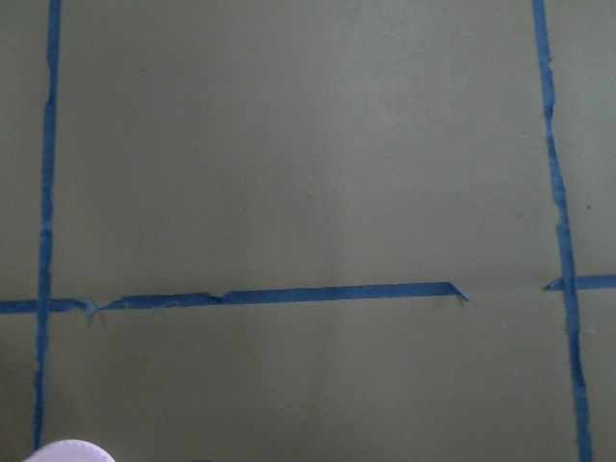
- Could you estimate how far the surface at (x=233, y=53) is from the camera?
- 14.3 inches
- Can you measure the surface at (x=166, y=134) to the surface at (x=329, y=210)?
- 5.6 inches
- Estimate how far from the lens the surface at (x=329, y=210) is.
- 13.6 inches
- The surface at (x=375, y=317) to the surface at (x=181, y=178), how far?
- 7.3 inches
